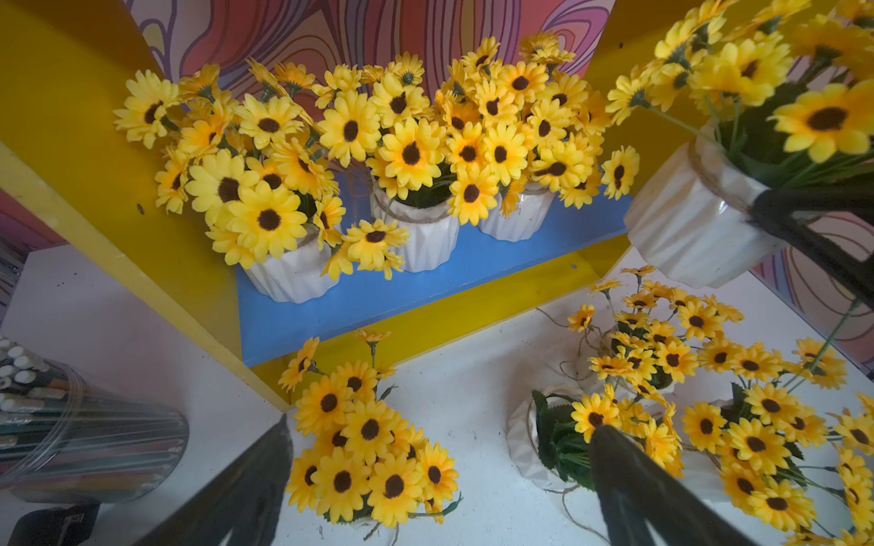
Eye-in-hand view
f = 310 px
<question>Could you estimate how far the held pot at (686,222) is from the camera, in inches? A rough figure will do. Tell me briefly.</question>
<answer>Somewhere near 8 inches.</answer>
<question>To line the hand up with the held pot at (686,222), how far left or right, and how far up or down, in inches? A rough figure will do. Answer in a sentence.</question>
<answer>Move 7 inches right and 1 inch up to align with the held pot at (686,222).</answer>
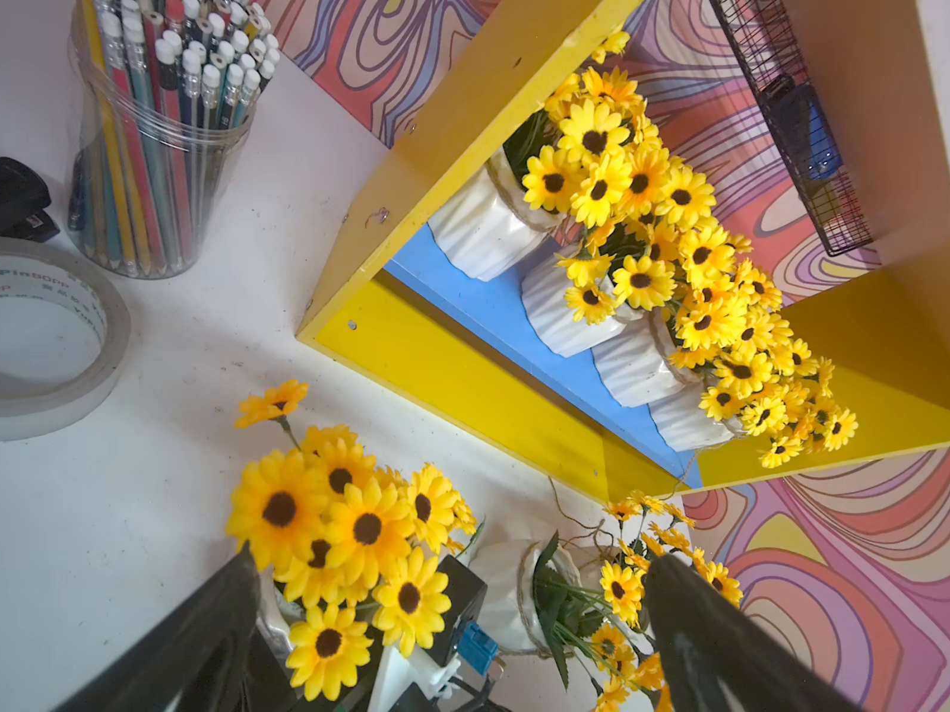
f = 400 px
<question>Could you estimate how far the tape roll at (10,414) is from the camera, in inches? A rough figure will do. Tell me briefly.</question>
<answer>Somewhere near 8 inches.</answer>
